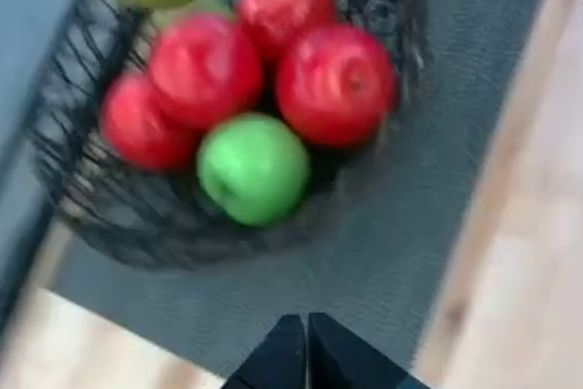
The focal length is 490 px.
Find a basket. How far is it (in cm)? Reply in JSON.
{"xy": [144, 216], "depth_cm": 43.3}
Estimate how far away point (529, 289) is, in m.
0.318
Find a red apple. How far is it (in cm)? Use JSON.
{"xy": [337, 83], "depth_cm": 31.3}
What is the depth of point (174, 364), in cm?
41.3
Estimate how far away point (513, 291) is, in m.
0.321
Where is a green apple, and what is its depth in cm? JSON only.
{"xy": [254, 156], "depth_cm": 33.2}
